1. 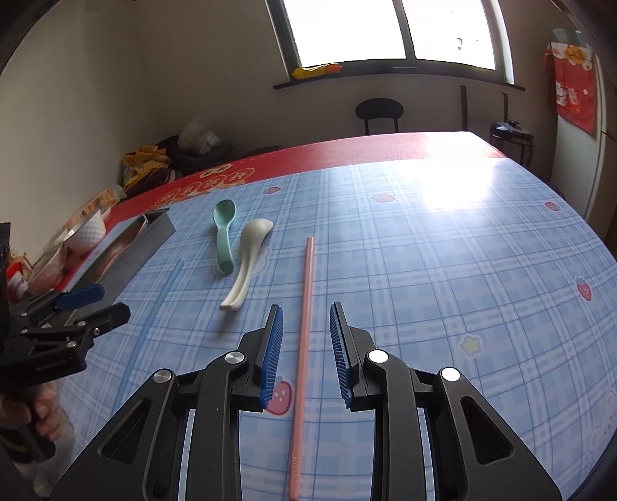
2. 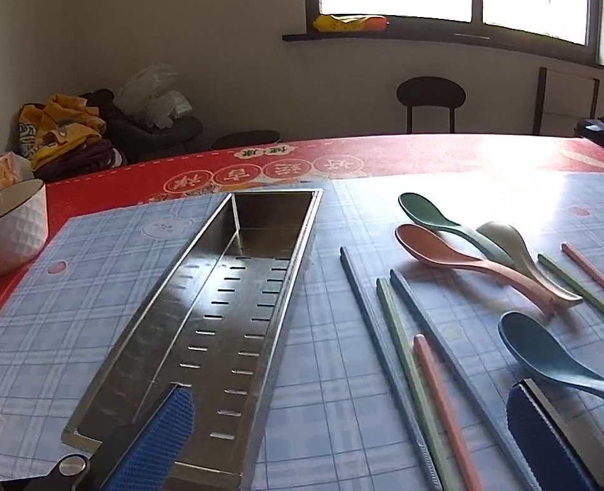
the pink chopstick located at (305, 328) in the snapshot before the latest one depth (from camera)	16.4 centimeters
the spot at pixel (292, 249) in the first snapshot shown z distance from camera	24.4 centimeters
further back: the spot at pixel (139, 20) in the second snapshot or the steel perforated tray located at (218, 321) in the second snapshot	The spot at pixel (139, 20) in the second snapshot
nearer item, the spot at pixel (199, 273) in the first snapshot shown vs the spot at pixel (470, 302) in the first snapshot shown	The spot at pixel (470, 302) in the first snapshot shown
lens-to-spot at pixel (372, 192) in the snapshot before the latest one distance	29.9 centimeters
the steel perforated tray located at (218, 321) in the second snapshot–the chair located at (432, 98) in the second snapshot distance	123.4 centimeters
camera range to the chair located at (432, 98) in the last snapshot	123.8 centimeters
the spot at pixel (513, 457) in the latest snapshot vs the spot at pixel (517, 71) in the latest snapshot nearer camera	The spot at pixel (513, 457) in the latest snapshot
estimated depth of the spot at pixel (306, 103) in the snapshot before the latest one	106.1 centimeters
